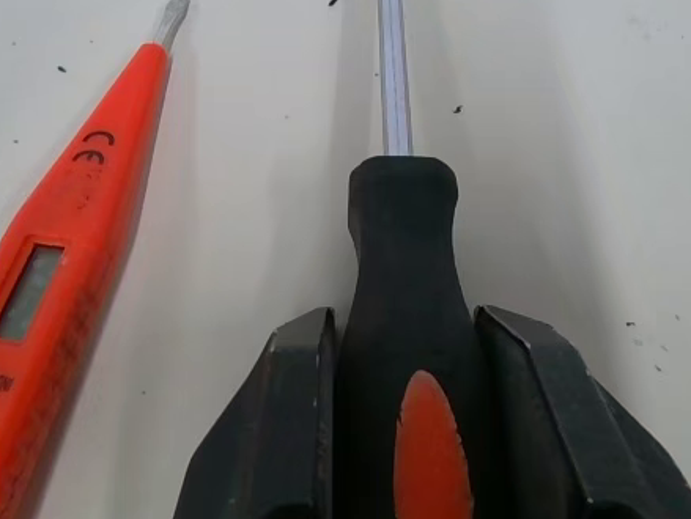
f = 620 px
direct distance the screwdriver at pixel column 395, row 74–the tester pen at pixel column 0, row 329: 3.3 inches.
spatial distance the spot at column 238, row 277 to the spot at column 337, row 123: 1.5 inches.
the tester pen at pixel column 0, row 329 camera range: 3.5 inches.
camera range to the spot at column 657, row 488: 2.4 inches.
